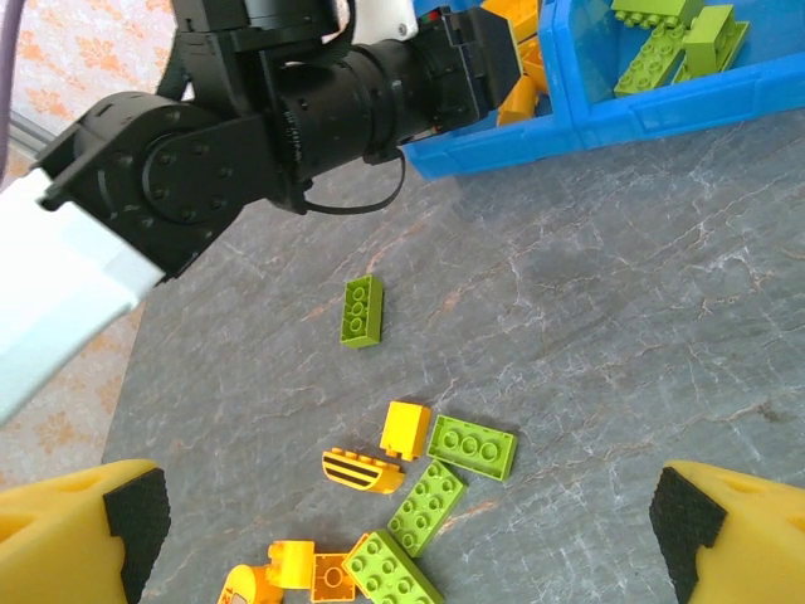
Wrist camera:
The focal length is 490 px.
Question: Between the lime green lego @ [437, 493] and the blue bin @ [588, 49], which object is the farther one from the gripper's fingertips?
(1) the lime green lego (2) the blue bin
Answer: 2

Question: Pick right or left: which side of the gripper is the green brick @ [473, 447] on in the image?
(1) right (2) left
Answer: 1

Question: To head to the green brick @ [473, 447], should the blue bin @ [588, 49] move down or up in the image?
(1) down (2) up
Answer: 1

